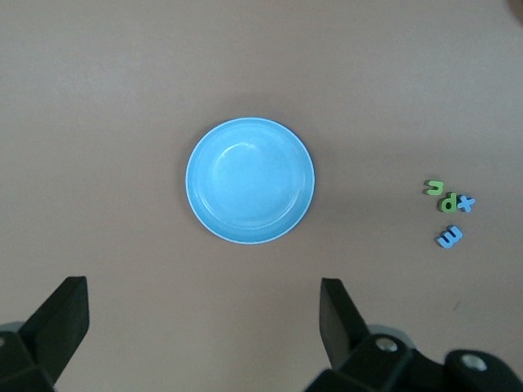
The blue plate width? roughly 7.9 inches
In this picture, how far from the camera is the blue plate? That's 24.9 inches.
